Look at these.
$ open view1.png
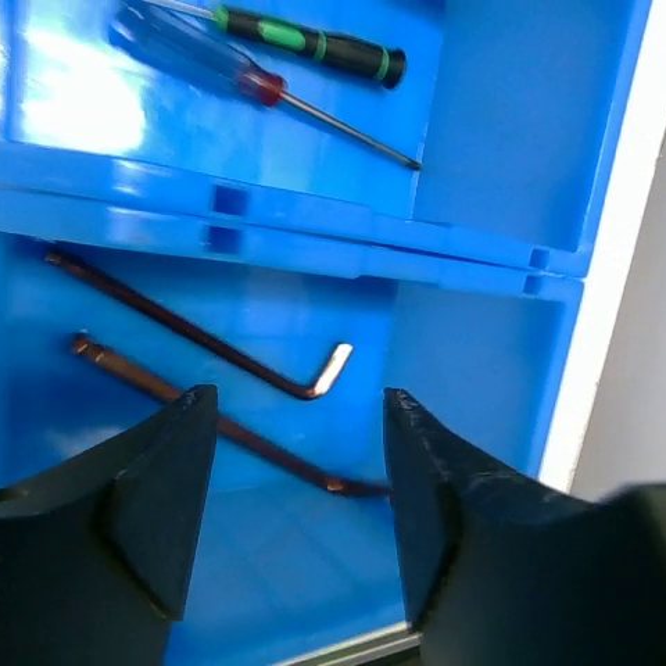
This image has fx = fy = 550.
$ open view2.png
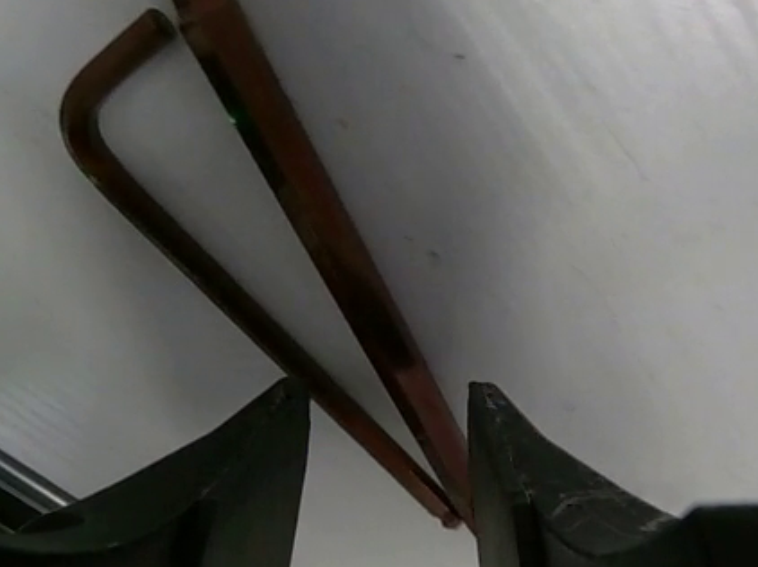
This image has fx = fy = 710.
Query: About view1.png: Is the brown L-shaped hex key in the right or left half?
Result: Left.
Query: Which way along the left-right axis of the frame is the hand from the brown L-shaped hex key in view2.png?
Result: Right.
